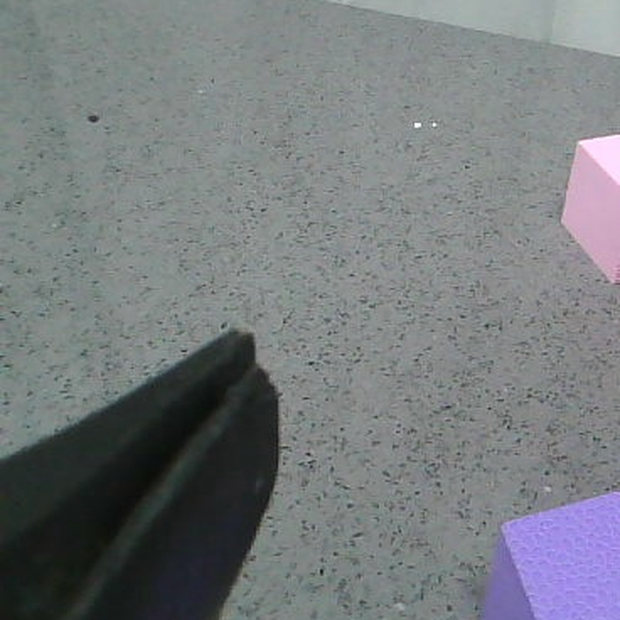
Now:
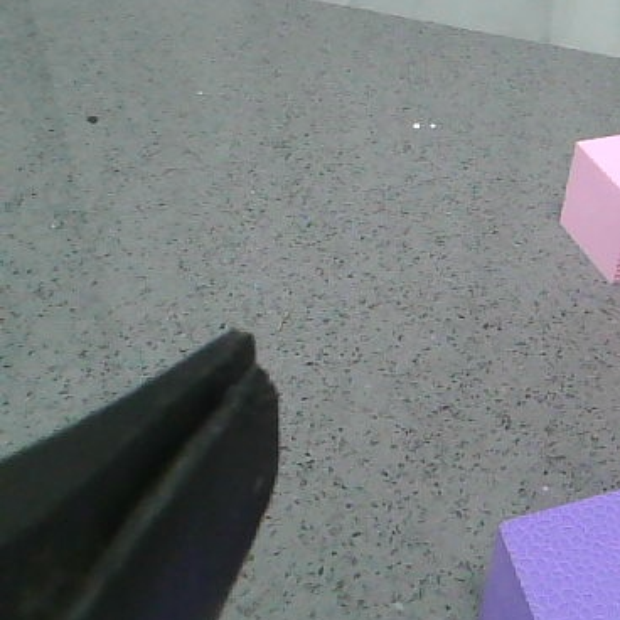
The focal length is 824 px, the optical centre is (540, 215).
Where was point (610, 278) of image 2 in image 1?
[612, 278]
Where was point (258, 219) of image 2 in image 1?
[259, 219]
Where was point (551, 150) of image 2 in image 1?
[553, 150]
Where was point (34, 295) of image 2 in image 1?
[35, 294]
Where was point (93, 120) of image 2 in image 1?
[94, 119]
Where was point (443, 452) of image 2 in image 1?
[445, 452]
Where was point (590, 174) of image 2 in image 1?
[592, 173]
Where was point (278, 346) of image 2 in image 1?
[279, 345]
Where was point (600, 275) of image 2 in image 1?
[602, 274]
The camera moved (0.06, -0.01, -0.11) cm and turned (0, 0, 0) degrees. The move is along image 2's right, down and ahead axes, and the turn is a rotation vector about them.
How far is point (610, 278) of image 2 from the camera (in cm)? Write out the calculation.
Match in image 1: (612, 278)
Lens distortion: small
Corrected for the turn = (612, 278) rotated by (0, 0, 0) degrees = (612, 278)
Shift in x = 612 - 610 = 2 px, too small to triangulate
Depth ≈ 46.5 cm
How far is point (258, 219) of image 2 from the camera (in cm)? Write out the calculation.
Match in image 1: (259, 219)
Lens distortion: small
Corrected for the turn = (259, 219) rotated by (0, 0, 0) degrees = (259, 219)
Shift in x = 259 - 258 = 1 px, too small to triangulate
Depth ≈ 46.4 cm
